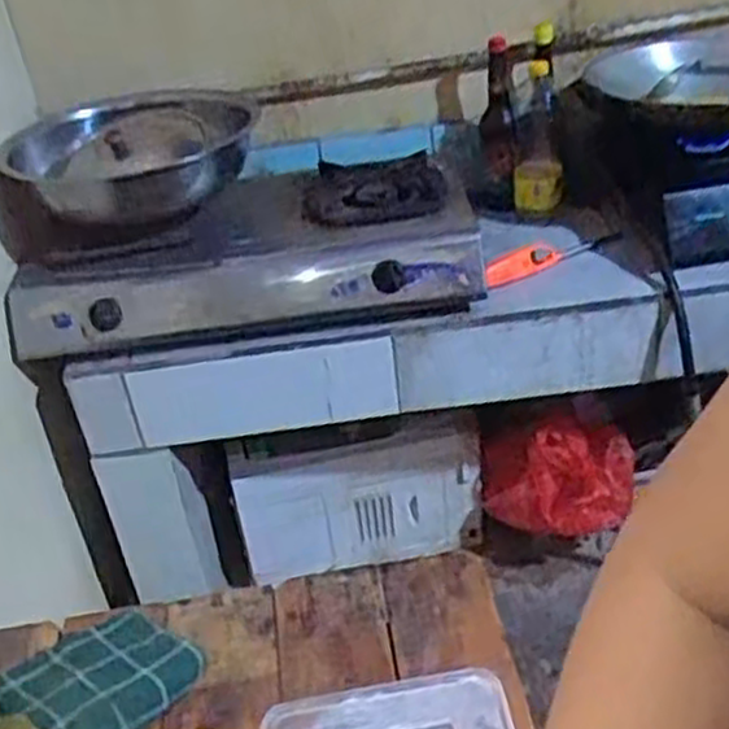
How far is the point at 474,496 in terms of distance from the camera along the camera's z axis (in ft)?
5.850

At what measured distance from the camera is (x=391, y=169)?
5.427 ft

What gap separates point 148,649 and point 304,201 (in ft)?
3.372

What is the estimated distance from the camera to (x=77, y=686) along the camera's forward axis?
655mm

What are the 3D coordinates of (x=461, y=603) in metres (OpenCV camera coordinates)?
(0.076, 0.188, 0.726)

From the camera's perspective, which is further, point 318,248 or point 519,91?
point 519,91

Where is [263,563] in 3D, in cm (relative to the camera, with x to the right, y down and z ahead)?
(-18.7, 37.0, 172.5)

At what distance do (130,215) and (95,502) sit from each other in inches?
17.86

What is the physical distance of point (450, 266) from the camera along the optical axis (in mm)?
1413

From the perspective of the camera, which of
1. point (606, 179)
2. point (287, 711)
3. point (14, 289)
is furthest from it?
point (606, 179)

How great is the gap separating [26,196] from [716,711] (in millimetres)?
1183

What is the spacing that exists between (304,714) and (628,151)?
4.064 feet

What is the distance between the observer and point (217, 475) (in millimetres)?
1556

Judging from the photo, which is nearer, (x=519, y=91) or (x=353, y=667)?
(x=353, y=667)

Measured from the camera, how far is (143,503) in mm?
1531

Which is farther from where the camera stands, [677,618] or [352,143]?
[352,143]

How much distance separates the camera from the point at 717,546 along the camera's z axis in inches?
13.04

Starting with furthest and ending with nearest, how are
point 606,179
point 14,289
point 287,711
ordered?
1. point 606,179
2. point 14,289
3. point 287,711

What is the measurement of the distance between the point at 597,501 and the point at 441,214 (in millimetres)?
556

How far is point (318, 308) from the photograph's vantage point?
4.550 ft

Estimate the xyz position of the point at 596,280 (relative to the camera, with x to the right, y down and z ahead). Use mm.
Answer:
(359, -129, 1471)

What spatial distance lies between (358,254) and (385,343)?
0.448 feet

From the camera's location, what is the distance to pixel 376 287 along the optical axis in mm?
1395
